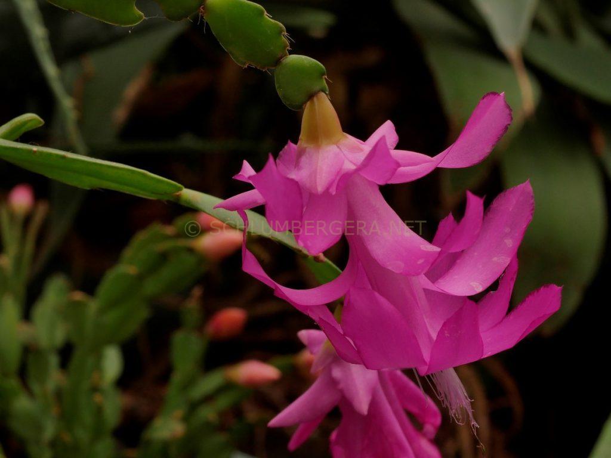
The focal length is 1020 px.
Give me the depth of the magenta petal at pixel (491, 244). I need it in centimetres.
19.9 centimetres.
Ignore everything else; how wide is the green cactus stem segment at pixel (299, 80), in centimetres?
My estimate is 1.0 centimetres.
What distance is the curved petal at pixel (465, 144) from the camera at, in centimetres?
It's about 19.6 centimetres away.
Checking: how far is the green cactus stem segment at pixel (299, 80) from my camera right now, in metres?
Approximately 0.199 metres.
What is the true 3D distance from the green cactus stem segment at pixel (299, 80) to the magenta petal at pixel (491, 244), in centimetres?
It's about 4.9 centimetres.
